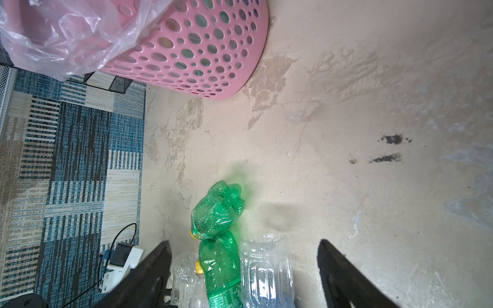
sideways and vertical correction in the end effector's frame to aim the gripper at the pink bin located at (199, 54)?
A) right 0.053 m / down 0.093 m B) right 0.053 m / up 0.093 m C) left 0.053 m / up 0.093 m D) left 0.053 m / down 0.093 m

C)

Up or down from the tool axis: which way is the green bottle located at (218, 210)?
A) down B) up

A)

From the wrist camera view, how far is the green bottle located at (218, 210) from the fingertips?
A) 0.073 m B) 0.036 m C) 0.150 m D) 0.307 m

C)

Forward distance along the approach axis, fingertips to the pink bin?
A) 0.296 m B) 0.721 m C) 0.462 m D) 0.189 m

D)

